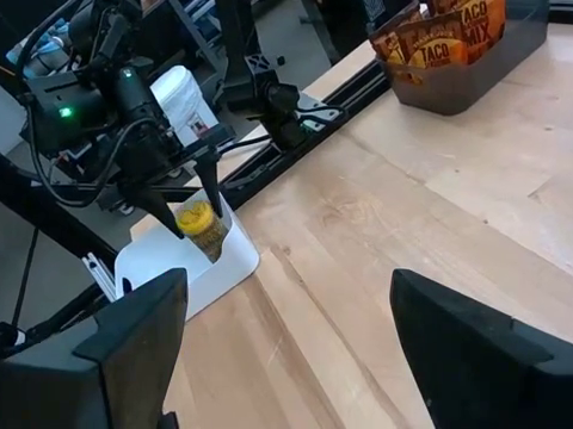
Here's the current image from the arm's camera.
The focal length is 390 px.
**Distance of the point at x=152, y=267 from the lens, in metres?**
0.587 metres.

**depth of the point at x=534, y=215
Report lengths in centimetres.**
39.9 centimetres.

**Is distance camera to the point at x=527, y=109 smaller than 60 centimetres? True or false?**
True.

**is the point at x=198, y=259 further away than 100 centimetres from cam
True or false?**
False.

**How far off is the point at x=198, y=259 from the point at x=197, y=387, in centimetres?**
19.9 centimetres.

